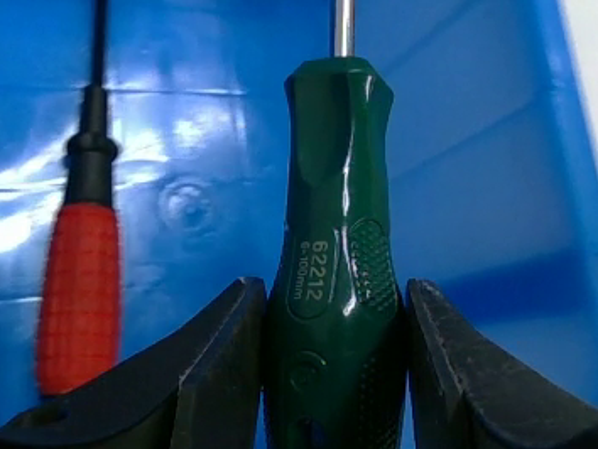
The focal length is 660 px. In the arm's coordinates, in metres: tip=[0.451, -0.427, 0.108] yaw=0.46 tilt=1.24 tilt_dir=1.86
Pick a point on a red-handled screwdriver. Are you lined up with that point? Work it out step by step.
Red-handled screwdriver: pixel (78, 301)
Spot straight below the gripper: (333, 290)
Error right in the image ≈ -0.050 m
Error up in the image ≈ 0.003 m
Image right, in the arm's axes = (cos(yaw), sin(yaw)) = (cos(0.46), sin(0.46)) = (0.896, 0.444)
Image up, in the arm's axes = (-sin(yaw), cos(yaw)) = (-0.444, 0.896)
Move = error right * image right + error up * image up = -0.050 * (0.896, 0.444) + 0.003 * (-0.444, 0.896) = (-0.046, -0.020) m
Target = tip + move = (0.451, -0.427) + (-0.046, -0.020) = (0.405, -0.447) m
Length of the move = sqrt((-0.046)^2 + (-0.020)^2) = 0.050 m
Lined up (within 0.02 m)? 0.050 >= 0.02, so no
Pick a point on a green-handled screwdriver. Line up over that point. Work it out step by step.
Green-handled screwdriver: pixel (335, 279)
Spot straight below the gripper: (333, 290)
Error right in the image ≈ -0.009 m
Error up in the image ≈ -0.003 m
Image right, in the arm's axes = (cos(yaw), sin(yaw)) = (cos(0.46), sin(0.46)) = (0.896, 0.444)
Image up, in the arm's axes = (-sin(yaw), cos(yaw)) = (-0.444, 0.896)
Move = error right * image right + error up * image up = -0.009 * (0.896, 0.444) + (-0.003) * (-0.444, 0.896) = (-0.007, -0.007) m
Target = tip + move = (0.451, -0.427) + (-0.007, -0.007) = (0.444, -0.434) m
Length of the move = sqrt((-0.007)^2 + (-0.007)^2) = 0.010 m
Lined up before moving (within 0.02 m)? 0.010 < 0.02, so yes
